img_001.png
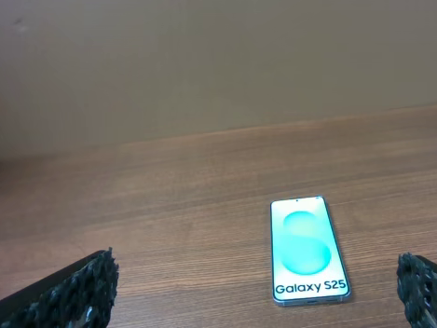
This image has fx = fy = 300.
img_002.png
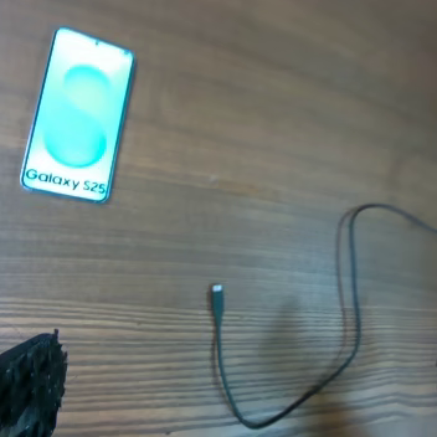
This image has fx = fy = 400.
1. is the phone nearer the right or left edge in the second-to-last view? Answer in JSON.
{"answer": "right"}
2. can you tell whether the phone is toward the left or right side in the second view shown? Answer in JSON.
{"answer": "left"}
